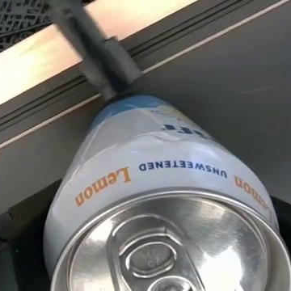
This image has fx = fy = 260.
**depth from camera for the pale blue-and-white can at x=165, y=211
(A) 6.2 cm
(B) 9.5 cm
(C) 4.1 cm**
(A) 6.2 cm

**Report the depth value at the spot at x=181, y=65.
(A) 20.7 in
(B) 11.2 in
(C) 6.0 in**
(C) 6.0 in

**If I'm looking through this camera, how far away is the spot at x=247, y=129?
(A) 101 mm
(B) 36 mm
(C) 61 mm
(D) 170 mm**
(D) 170 mm

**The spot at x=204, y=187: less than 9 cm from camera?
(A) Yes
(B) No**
(A) Yes

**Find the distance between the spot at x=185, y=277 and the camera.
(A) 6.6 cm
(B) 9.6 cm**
(A) 6.6 cm

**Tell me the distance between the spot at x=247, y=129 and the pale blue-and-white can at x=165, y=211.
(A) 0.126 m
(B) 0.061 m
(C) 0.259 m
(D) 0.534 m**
(A) 0.126 m

